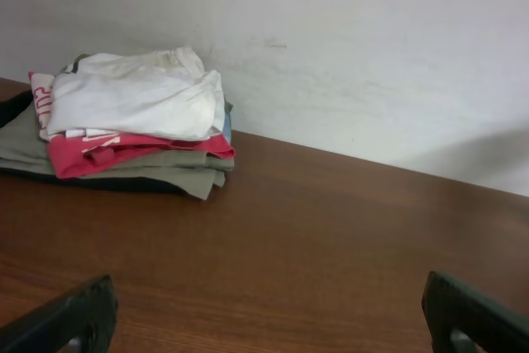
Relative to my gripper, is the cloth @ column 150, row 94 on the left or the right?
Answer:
left
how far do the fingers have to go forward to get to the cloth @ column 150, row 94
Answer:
32.2 cm
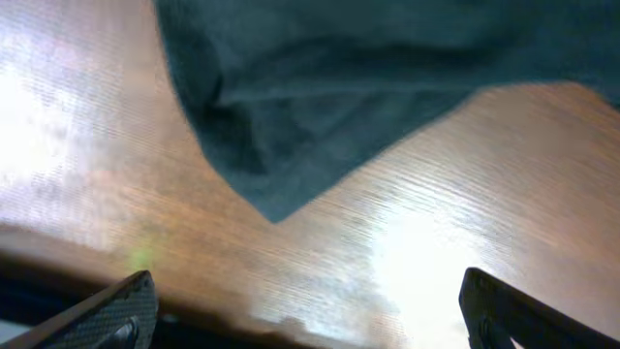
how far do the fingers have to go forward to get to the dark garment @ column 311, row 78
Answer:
7.7 cm
